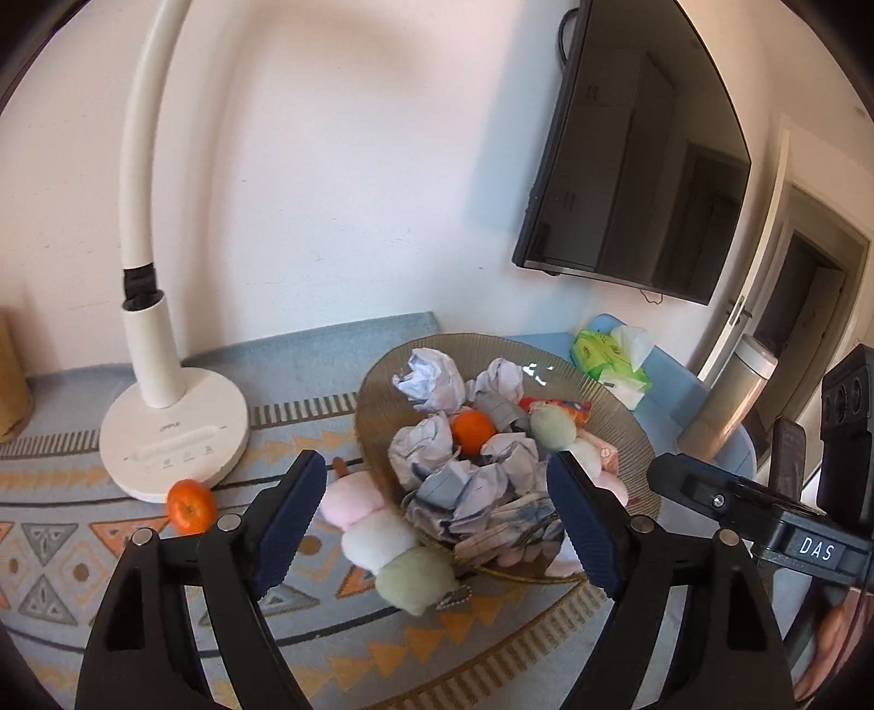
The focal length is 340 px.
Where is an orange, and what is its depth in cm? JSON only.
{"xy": [471, 427], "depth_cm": 25.5}
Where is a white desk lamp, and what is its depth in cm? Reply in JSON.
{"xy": [177, 425], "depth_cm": 22.9}
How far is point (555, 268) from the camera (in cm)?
35.4
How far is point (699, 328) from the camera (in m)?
1.316
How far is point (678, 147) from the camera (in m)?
0.342
